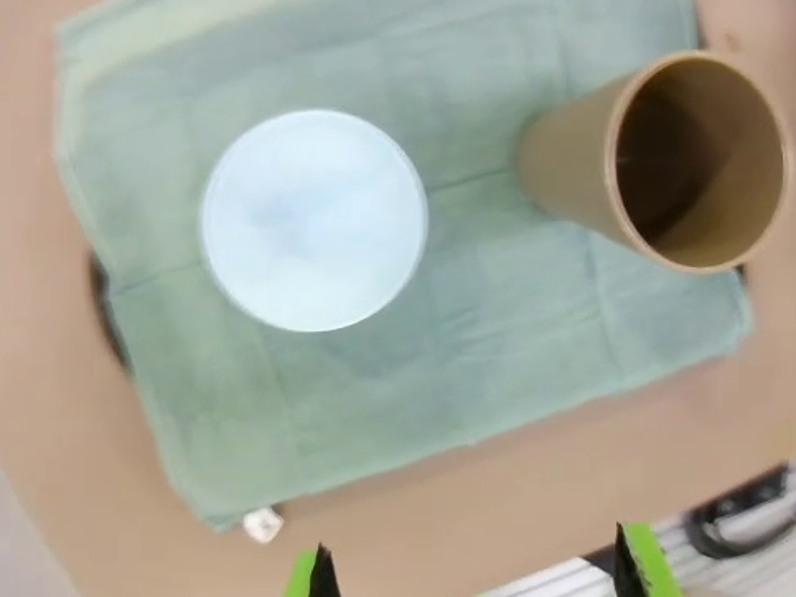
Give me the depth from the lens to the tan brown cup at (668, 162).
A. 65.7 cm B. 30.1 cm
B.
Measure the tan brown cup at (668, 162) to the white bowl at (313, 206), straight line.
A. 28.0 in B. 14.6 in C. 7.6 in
C.
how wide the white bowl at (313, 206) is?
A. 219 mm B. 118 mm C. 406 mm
B.
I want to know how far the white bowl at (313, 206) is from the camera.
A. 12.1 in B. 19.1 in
A.
